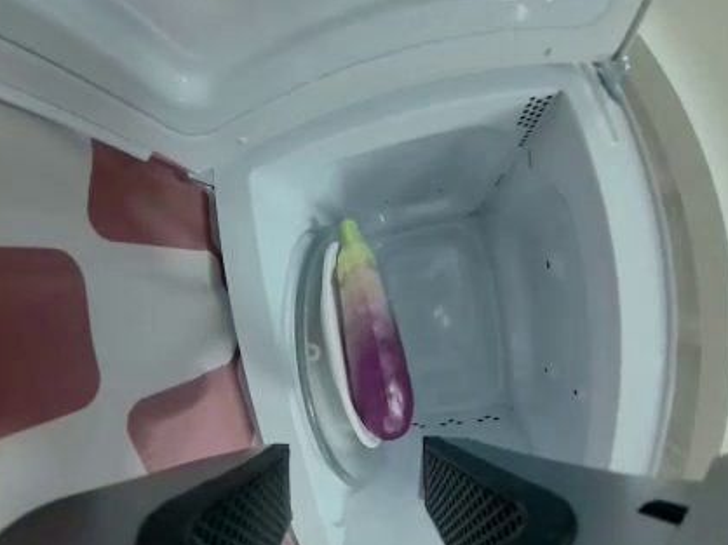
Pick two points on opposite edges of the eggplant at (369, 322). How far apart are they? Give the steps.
Real size: about 16.1 cm
Endpoints: (353, 222), (389, 438)
Size in pixels = sqrt((389 - 353)^2 + (438 - 222)^2) = 219 px
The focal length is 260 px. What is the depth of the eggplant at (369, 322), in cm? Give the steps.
Distance = focal length * real size / size in pixels = 260 * 16.1 / 219 = 19.1 cm
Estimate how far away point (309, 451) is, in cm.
15.3
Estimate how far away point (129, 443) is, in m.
0.092
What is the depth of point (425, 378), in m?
0.367
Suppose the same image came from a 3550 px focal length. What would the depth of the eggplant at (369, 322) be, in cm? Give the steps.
Distance = focal length * real size / size in pixels = 3550 * 16.1 / 219 = 261.0 cm
